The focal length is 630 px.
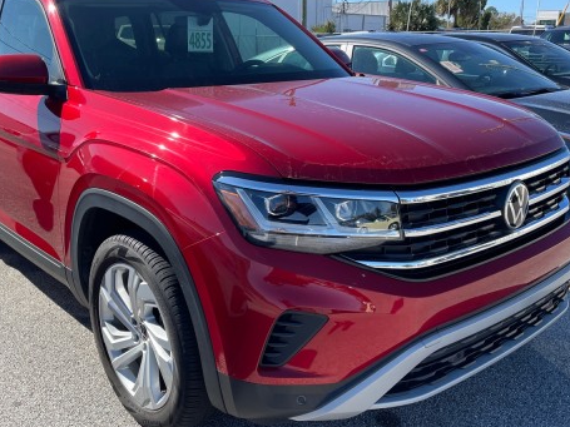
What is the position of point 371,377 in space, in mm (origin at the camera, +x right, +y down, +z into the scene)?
(275, 524, 2028)

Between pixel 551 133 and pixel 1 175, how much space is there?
2729 mm

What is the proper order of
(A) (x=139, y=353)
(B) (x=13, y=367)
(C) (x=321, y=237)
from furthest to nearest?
1. (B) (x=13, y=367)
2. (A) (x=139, y=353)
3. (C) (x=321, y=237)

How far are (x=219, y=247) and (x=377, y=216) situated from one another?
1.68ft

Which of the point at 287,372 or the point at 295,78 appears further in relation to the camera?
the point at 295,78

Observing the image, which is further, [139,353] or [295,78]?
[295,78]

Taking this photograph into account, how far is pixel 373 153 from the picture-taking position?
2.11 meters

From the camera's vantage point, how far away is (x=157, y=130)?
225 centimetres

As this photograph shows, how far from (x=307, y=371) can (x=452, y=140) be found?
981 mm

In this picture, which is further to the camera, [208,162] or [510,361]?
[510,361]

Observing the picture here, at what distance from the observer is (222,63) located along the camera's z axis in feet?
10.7

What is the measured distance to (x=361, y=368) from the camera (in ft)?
6.67

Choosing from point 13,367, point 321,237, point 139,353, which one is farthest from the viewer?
point 13,367

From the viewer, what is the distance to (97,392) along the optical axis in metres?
2.86

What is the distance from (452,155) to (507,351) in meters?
0.82

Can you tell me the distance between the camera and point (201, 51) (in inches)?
128

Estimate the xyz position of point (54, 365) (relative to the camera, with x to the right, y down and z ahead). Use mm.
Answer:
(-1147, 754, 3082)

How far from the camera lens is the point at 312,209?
1978 millimetres

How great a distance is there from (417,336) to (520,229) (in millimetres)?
680

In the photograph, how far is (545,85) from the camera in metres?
5.56

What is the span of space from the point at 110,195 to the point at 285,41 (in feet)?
5.95

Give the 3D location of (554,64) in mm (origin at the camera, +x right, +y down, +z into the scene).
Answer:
(2842, -1577, 6754)

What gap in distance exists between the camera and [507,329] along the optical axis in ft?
8.19
